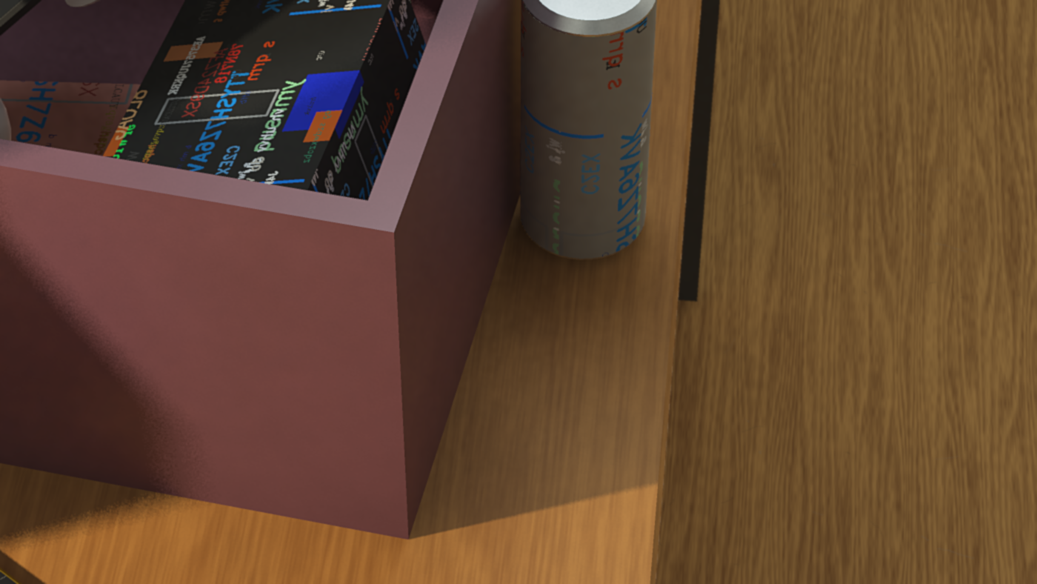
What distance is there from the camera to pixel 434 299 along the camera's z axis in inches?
38.87

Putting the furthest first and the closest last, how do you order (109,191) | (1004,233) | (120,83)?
(1004,233) > (120,83) > (109,191)

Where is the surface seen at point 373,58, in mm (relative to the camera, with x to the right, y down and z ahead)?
(-57, -91, 1040)

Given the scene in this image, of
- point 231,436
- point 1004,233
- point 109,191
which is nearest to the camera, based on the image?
point 109,191

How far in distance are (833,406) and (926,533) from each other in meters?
0.135

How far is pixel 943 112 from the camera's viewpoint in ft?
7.374

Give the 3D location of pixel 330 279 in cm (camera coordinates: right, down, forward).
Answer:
(-6.5, -0.4, 91.8)

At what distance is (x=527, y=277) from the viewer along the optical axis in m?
1.111

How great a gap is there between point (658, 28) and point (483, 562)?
312 mm

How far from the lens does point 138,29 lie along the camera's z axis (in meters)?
1.211

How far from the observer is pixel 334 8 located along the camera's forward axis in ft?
3.494

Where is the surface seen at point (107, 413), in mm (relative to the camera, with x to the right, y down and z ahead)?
(-155, 46, 1004)

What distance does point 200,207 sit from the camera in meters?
0.907

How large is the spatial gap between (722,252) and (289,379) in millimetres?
1201

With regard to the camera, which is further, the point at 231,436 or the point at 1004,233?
the point at 1004,233

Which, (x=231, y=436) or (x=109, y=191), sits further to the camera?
(x=231, y=436)

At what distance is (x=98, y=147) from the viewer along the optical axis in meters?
1.132

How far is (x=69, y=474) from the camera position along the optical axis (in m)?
1.039

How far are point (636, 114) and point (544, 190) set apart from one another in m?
0.054

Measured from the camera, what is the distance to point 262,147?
1005 millimetres

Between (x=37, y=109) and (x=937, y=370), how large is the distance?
105.6cm

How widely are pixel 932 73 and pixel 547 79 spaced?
50.65 inches

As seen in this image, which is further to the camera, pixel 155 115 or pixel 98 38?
pixel 98 38
